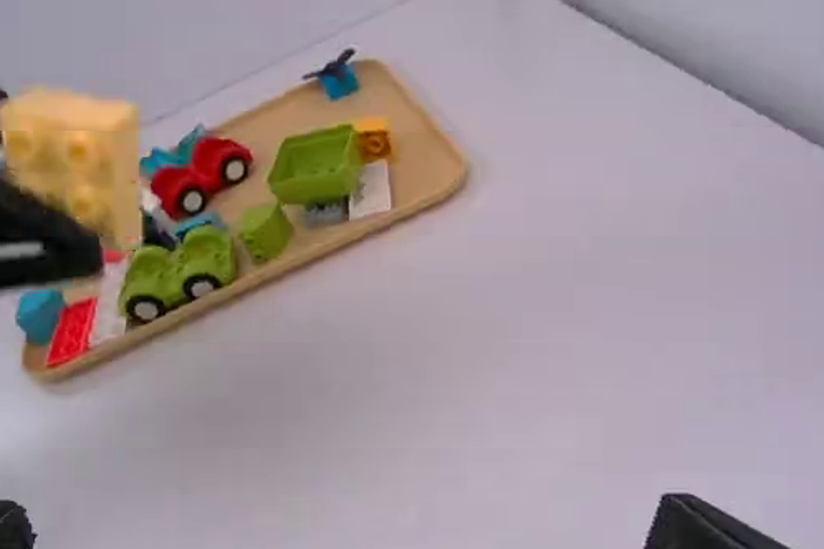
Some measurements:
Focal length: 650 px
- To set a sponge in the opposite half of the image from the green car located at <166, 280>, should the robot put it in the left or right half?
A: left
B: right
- B
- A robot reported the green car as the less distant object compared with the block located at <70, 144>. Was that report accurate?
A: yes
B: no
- B
